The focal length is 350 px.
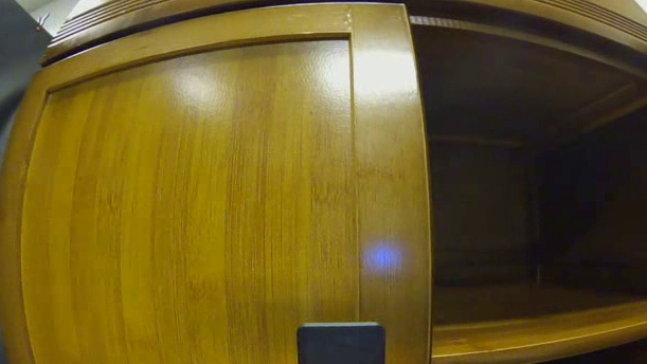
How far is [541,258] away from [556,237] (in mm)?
56

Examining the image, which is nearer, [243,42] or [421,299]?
[421,299]

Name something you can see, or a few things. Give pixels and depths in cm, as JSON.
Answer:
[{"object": "bare shelf", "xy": [564, 328], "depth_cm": 15.4}]

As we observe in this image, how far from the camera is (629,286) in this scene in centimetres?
24.4

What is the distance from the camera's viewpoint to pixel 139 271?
0.486 feet

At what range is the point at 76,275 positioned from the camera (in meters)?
0.149

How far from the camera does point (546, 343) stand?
0.131m

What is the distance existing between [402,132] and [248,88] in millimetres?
80

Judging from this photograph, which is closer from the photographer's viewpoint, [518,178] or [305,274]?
[305,274]

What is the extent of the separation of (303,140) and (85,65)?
0.569 feet

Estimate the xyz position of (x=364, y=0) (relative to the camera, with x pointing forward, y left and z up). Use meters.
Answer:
(0.181, -0.023, 0.130)

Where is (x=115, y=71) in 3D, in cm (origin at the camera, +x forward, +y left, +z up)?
(17.4, 12.8, 8.6)

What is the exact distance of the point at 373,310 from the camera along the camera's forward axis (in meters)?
0.137

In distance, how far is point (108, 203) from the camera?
15.6 cm

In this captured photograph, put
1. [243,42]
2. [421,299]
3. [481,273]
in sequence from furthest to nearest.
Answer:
[481,273], [243,42], [421,299]

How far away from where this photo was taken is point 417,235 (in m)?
0.144

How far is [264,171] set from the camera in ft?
0.510

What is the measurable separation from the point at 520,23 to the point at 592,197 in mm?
300
